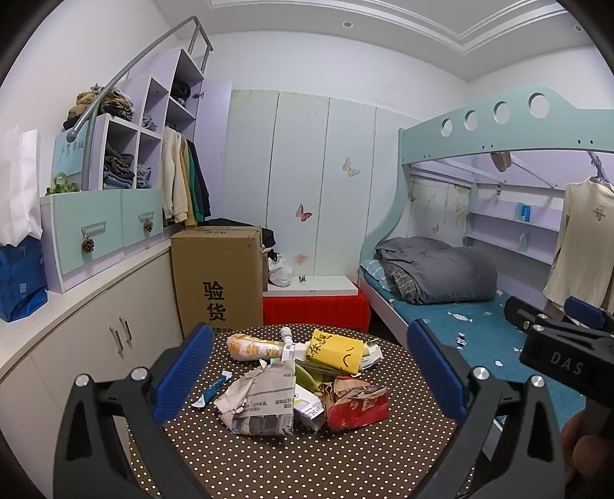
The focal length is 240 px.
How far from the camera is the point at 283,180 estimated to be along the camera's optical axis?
1711 mm

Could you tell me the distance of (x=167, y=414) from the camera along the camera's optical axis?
58mm

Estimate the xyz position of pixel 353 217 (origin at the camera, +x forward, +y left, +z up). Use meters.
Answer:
(1.851, -0.357, 0.308)

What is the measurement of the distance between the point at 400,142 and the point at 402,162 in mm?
175

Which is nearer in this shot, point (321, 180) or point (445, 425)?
point (445, 425)

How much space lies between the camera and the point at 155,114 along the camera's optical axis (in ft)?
3.031

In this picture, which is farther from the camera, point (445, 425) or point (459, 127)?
point (459, 127)

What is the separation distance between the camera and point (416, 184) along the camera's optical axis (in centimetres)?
183.7

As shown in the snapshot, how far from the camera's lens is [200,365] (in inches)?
3.57

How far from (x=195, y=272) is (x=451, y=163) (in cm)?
179.5

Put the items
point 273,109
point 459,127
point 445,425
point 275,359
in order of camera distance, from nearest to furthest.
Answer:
point 445,425 → point 275,359 → point 459,127 → point 273,109

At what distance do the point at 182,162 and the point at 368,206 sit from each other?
1.406m

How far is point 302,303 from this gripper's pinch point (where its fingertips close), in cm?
147.3

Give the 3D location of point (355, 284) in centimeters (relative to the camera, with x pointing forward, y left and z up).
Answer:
(198.7, -40.2, -23.9)

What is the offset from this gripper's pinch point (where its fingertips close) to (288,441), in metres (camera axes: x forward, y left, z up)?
(0.126, 0.028, -0.227)

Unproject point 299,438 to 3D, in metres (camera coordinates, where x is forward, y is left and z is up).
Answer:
(0.266, 0.014, -0.262)

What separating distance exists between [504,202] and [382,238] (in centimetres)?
122.8

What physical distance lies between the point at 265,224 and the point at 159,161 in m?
0.940

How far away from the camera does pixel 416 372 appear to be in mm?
401

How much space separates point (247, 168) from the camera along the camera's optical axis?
64.83 inches

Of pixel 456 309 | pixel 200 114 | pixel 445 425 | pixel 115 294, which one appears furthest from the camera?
pixel 200 114

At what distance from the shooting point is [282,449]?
0.793 ft

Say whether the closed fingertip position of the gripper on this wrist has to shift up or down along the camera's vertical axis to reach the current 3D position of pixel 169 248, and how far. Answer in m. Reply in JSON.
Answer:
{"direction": "up", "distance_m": 0.072}

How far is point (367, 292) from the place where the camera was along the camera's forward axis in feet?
5.881

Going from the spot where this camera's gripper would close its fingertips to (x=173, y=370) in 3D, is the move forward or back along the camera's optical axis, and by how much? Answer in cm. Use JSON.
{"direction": "back", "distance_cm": 6.0}

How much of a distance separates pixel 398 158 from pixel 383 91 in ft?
2.093
